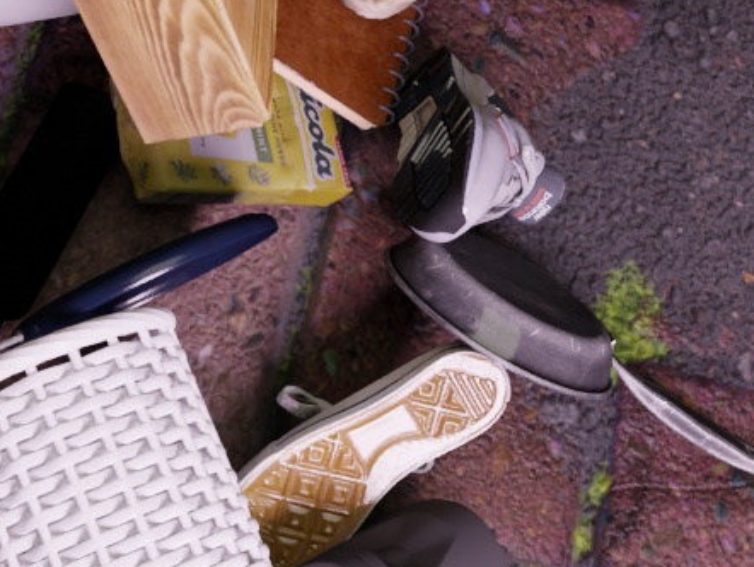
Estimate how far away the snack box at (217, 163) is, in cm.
117.1
